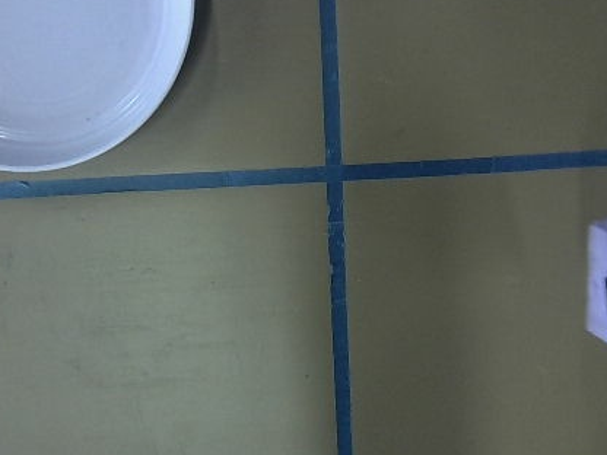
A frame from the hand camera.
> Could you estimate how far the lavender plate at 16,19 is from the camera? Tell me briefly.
Depth: 397 millimeters.
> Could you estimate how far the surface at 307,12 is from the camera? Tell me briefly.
Depth: 402 millimeters.
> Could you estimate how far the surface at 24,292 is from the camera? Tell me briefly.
Depth: 425 millimeters.
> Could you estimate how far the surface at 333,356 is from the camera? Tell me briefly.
Depth: 434 millimeters.
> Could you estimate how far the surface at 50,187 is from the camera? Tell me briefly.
Depth: 415 millimeters.
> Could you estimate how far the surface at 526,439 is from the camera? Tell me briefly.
Depth: 445 millimeters.
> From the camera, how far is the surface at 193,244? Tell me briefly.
Estimated at 422 millimeters.
